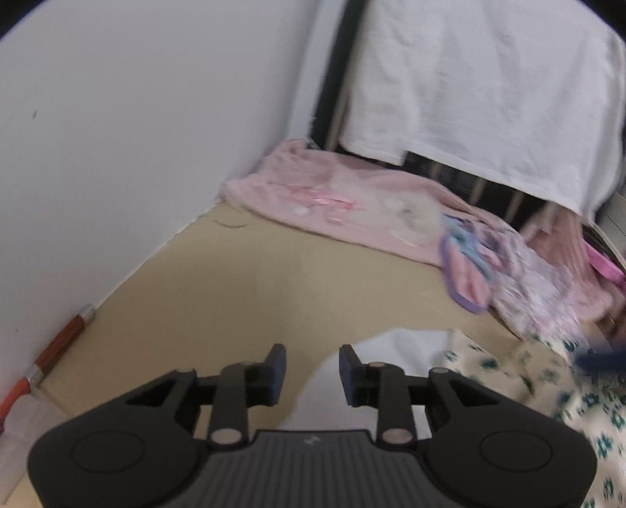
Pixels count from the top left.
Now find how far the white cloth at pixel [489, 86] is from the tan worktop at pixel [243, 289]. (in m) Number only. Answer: 0.662
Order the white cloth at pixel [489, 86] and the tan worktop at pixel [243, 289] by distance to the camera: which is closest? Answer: tan worktop
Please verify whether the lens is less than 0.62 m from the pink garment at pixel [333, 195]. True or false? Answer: True
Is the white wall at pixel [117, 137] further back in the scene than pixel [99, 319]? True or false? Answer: False
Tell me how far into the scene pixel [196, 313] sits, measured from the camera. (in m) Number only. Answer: 0.230
